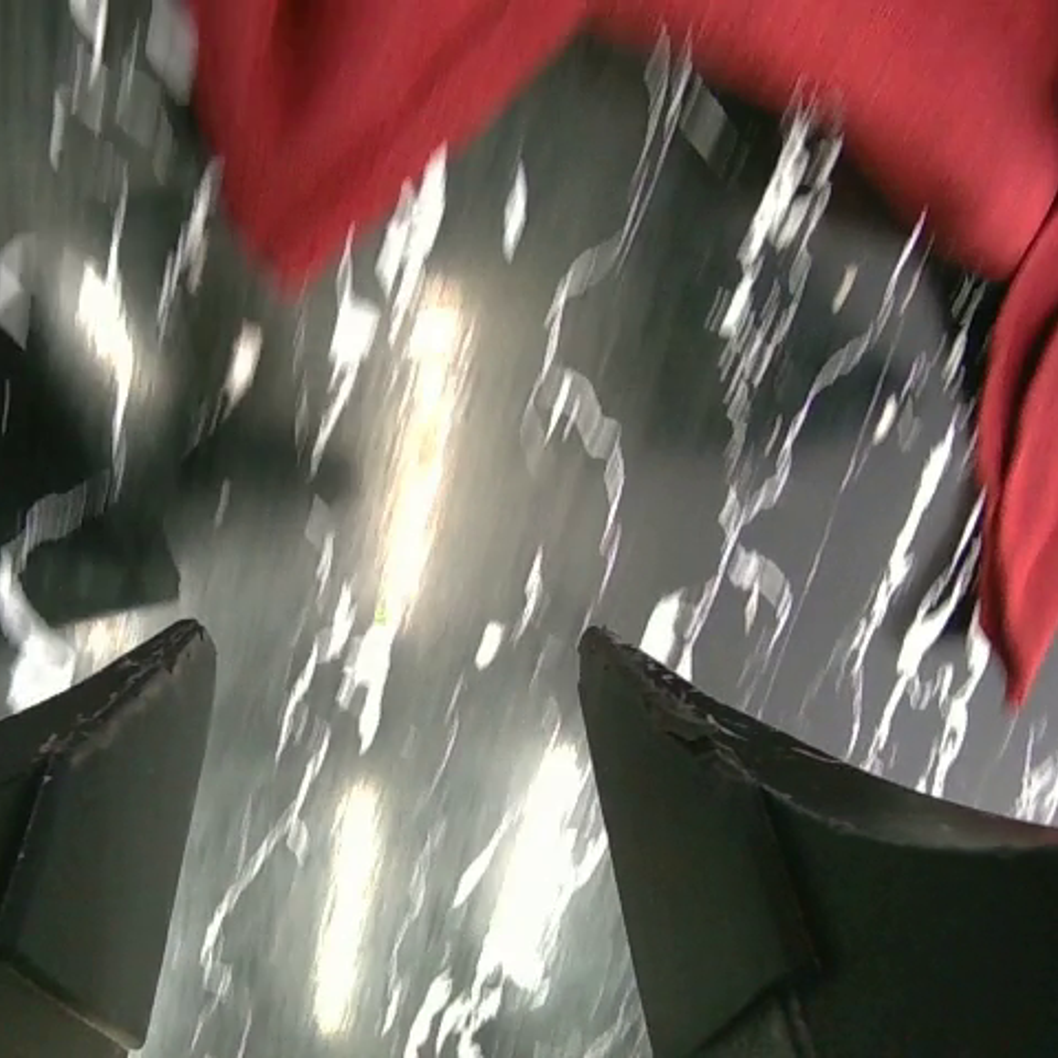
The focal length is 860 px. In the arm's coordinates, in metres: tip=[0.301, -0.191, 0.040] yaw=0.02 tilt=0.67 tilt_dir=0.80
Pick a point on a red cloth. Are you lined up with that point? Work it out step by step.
Red cloth: at (329, 100)
Spot straight below the gripper: (328, 576)
Error right in the image ≈ -0.004 m
Error up in the image ≈ 0.085 m
Image right, in the arm's axes = (cos(yaw), sin(yaw)) = (cos(0.02), sin(0.02)) = (1.000, 0.020)
Image up, in the arm's axes = (-sin(yaw), cos(yaw)) = (-0.020, 1.000)
Move = error right × image right + error up × image up = -0.004 × (1.000, 0.020) + 0.085 × (-0.020, 1.000) = (-0.006, 0.085) m
Target = tip + move = (0.301, -0.191) + (-0.006, 0.085) = (0.295, -0.106) m
Distance to move = √((-0.006)² + 0.085²) = 0.085 m
Lined up (within 0.02 m)? 0.085 ≥ 0.02, so no
